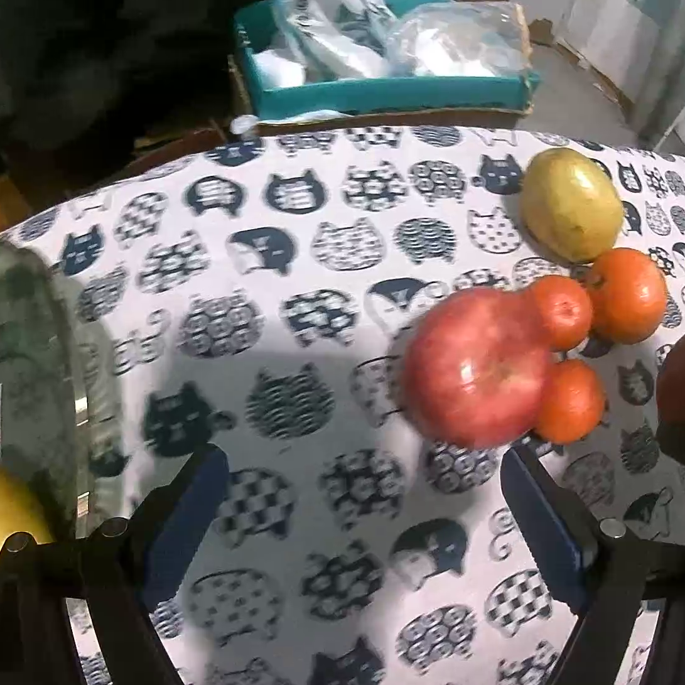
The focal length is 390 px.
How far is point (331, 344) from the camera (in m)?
0.195
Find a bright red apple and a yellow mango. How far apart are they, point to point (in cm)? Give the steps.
Bright red apple: pixel (475, 368), depth ≈ 14.5 cm
Yellow mango: pixel (571, 204), depth ≈ 19.8 cm
Offset in the image plane ≈ 12.4 cm
Depth offset = 19.8 - 14.5 = 5.3 cm
Total distance = √(offset in the image plane² + depth offset²) = √(12.4² + 5.3²) = 13.5 cm
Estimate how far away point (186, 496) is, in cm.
8.3
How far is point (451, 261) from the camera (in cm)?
23.2
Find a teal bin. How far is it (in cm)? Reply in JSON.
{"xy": [384, 85], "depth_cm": 32.8}
